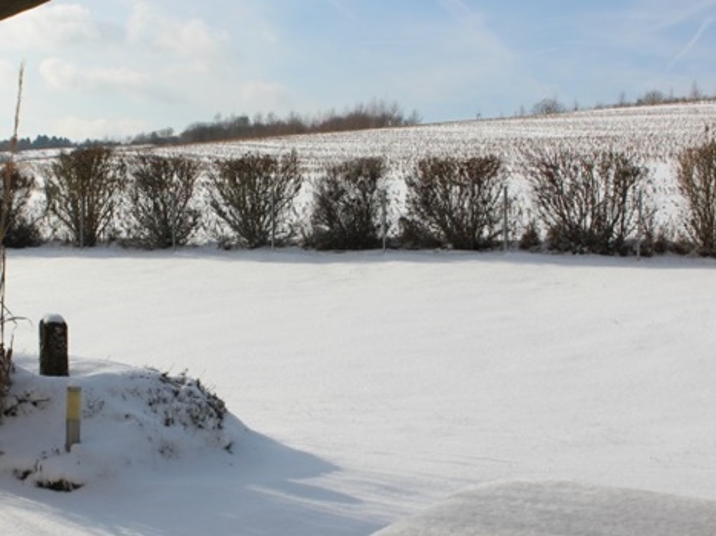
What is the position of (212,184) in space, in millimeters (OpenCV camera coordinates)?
(-1965, -1128, 15059)

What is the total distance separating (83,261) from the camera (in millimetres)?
13937

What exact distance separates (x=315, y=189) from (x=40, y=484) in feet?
33.4

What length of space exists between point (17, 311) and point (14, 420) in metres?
6.00

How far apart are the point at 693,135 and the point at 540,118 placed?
16.6 metres

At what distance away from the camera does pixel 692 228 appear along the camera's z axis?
1317 cm

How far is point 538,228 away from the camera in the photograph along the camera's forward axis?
1394 centimetres

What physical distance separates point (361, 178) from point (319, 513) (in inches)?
397

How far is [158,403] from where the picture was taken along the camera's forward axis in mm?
5226

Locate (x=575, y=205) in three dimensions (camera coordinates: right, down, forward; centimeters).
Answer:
(253, -73, 1346)

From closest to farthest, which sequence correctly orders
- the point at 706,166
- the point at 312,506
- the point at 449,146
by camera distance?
1. the point at 312,506
2. the point at 706,166
3. the point at 449,146

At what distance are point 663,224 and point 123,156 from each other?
277 inches

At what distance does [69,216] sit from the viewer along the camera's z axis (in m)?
15.2

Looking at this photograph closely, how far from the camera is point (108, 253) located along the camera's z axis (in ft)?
48.2

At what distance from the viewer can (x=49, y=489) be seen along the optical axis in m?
4.43

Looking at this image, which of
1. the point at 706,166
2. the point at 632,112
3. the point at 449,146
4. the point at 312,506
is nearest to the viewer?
the point at 312,506

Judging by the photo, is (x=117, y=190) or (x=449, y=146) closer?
(x=117, y=190)

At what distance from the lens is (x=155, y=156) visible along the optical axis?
1512 cm

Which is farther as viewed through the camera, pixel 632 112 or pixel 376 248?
pixel 632 112

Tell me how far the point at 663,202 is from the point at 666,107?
30625 mm

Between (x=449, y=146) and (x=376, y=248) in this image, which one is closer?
(x=376, y=248)

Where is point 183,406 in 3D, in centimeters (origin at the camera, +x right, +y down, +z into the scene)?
(-82, 66, 525)

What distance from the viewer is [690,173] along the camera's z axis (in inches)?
517
